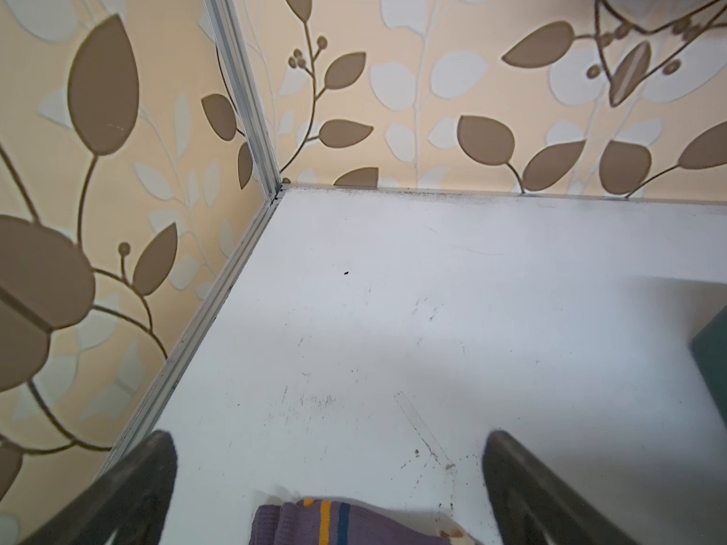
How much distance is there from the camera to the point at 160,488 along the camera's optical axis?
8.1cm

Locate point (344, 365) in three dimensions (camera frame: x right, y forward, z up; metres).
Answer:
(-0.026, 0.402, -0.111)

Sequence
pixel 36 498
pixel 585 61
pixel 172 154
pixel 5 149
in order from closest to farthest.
pixel 5 149 → pixel 36 498 → pixel 172 154 → pixel 585 61

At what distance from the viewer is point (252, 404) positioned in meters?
0.37

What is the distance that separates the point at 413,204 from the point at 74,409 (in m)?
0.57

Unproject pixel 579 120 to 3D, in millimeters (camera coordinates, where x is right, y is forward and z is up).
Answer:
(334, 529, 223)

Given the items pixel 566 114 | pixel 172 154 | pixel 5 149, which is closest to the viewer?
pixel 5 149

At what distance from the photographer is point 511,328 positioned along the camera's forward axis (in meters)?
0.42

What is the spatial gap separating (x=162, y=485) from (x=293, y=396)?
0.31 metres

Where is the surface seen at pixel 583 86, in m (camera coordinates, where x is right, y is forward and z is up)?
(0.319, 0.496, 0.256)

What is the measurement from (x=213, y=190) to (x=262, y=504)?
1.482ft

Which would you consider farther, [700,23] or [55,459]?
[700,23]

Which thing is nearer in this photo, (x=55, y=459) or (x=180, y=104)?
(x=55, y=459)

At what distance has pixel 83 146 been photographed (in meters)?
0.31

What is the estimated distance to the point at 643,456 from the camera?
332 mm

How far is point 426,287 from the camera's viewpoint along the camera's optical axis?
1.559 feet

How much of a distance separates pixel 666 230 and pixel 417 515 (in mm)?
530

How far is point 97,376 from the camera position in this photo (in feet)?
1.16

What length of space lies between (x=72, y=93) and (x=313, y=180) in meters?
0.44

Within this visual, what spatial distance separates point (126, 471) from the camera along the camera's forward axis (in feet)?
0.23

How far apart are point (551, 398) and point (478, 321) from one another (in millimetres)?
110

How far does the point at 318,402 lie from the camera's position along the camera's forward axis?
37.3cm

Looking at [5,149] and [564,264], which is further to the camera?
[564,264]
